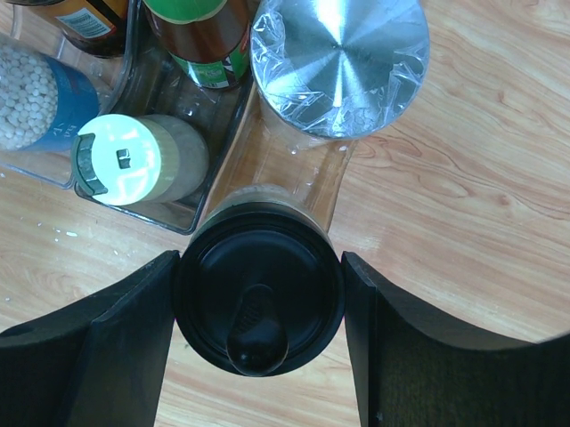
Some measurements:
which farther pixel (172, 354) vs pixel (490, 342) - pixel (172, 354)
deeper of pixel (118, 275) and pixel (236, 288) - pixel (118, 275)
depth of pixel (410, 342) - 0.07 m
pixel (103, 161) distance to camera - 0.19 m
pixel (101, 28) distance from viewpoint - 0.23 m
distance between pixel (103, 161) and pixel (236, 288) - 0.11 m
